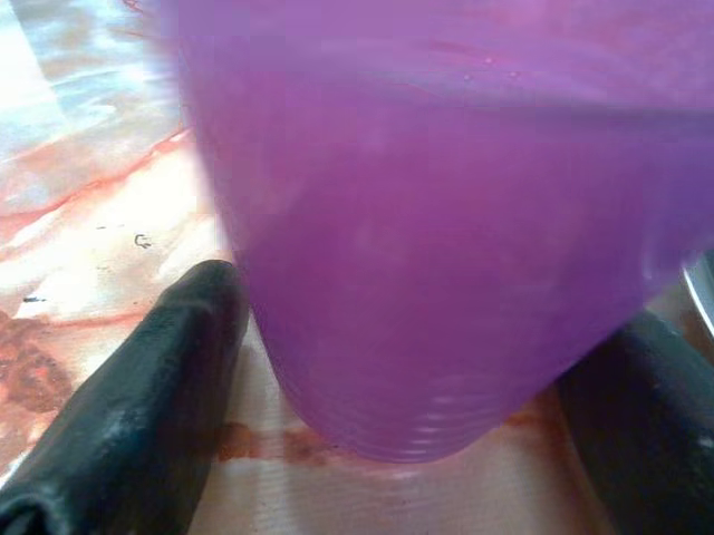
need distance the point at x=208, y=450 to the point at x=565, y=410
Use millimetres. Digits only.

61

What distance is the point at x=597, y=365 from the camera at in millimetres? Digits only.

73

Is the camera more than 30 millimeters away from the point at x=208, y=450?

Yes.

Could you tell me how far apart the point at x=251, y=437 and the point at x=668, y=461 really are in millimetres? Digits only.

73

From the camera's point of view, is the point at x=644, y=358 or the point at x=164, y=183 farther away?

point at x=164, y=183

